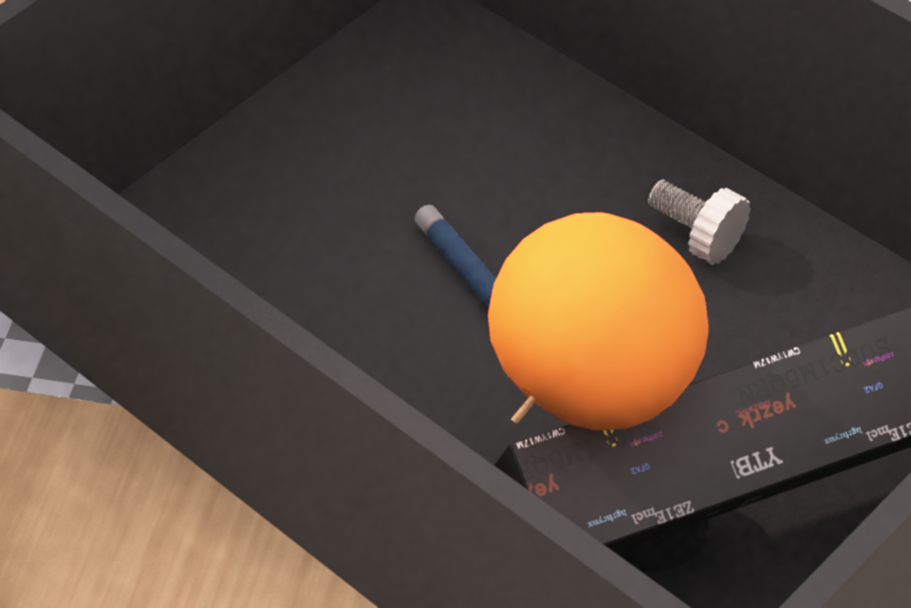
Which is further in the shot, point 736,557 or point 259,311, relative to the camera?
point 736,557

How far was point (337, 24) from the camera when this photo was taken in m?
0.996

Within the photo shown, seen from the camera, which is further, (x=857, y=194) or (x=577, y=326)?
(x=857, y=194)

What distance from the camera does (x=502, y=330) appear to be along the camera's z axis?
0.738m

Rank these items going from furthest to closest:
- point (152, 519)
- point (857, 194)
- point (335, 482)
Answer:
point (857, 194) → point (152, 519) → point (335, 482)

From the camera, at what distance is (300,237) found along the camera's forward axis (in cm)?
92.3

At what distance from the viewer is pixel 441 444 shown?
27.84 inches

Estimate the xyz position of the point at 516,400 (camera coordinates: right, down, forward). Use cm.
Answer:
(2.3, 3.6, 86.6)

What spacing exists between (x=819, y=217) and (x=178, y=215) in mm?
257

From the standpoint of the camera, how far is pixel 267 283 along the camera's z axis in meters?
0.908

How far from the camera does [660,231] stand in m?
0.918

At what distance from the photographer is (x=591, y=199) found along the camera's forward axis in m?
0.931

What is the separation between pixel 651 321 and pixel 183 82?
0.955 feet

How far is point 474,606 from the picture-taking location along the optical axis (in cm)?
75.2

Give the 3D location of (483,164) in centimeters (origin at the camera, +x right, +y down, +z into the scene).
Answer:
(1.1, -5.7, 94.5)

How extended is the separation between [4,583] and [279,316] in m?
0.163

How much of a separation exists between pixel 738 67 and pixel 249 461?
25.3 cm
